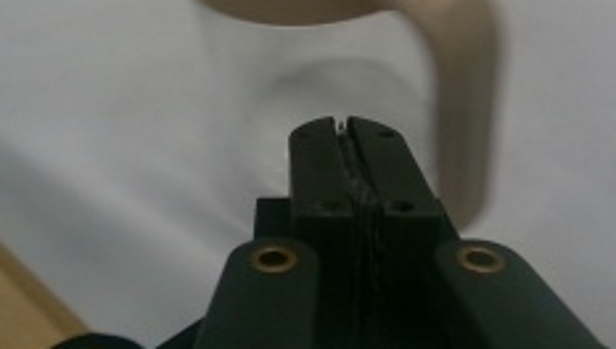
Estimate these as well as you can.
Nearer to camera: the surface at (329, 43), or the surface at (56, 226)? The surface at (56, 226).
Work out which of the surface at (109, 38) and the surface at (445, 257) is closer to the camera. The surface at (445, 257).
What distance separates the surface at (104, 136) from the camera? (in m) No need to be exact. 0.23 m.
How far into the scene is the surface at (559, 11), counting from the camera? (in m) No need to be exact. 0.25 m.
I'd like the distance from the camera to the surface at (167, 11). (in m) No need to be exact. 0.28 m.
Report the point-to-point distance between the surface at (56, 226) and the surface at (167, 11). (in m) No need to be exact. 0.13 m.
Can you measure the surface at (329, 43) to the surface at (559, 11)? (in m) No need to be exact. 0.10 m.
